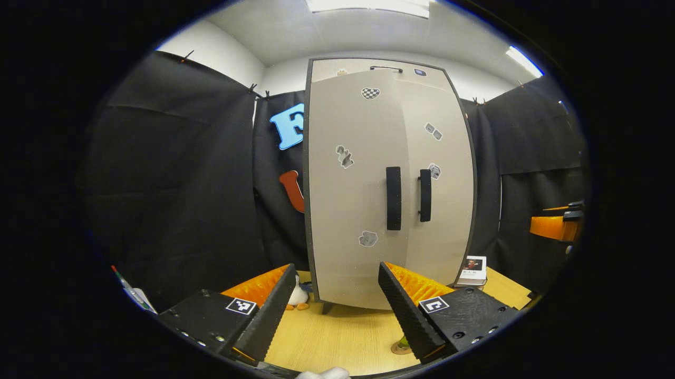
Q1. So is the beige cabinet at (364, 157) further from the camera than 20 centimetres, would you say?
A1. yep

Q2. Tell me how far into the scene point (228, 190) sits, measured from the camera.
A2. From the viewpoint of this photo, point (228, 190) is 30.7 inches away.

